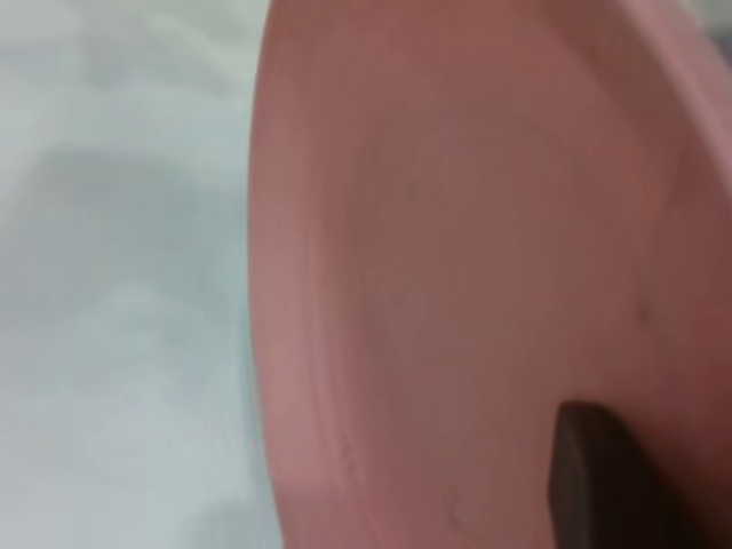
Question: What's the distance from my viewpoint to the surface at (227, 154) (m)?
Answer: Roughly 0.427 metres.

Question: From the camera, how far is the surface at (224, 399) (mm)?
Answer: Roughly 385 millimetres.

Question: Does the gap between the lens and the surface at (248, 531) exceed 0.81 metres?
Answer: No.

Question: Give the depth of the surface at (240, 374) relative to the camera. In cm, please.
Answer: Roughly 39.1 centimetres.

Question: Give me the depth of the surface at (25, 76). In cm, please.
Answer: Roughly 41.6 centimetres.

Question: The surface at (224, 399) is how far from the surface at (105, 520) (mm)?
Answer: Roughly 83 millimetres.

